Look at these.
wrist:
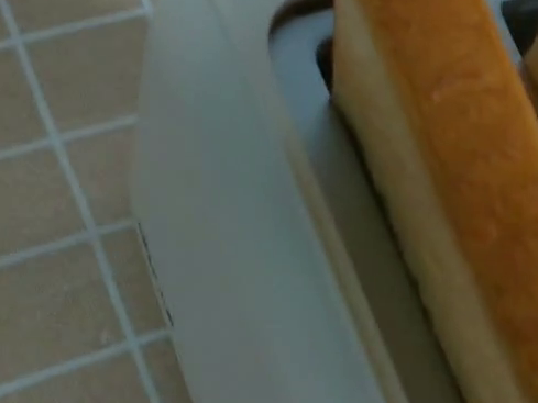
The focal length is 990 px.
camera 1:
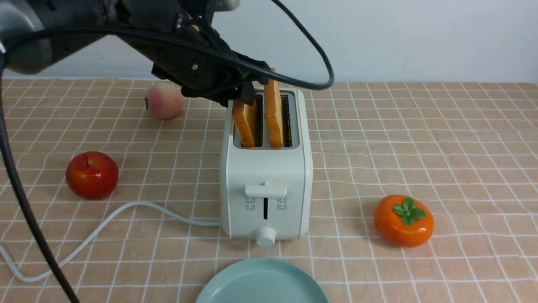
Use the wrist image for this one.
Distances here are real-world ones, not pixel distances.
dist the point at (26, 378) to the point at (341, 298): 6.4 inches
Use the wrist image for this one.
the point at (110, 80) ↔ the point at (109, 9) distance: 1.1 inches
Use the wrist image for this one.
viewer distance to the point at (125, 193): 12.8 inches
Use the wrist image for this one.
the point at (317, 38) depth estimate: 7.2 inches
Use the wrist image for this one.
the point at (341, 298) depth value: 6.6 inches
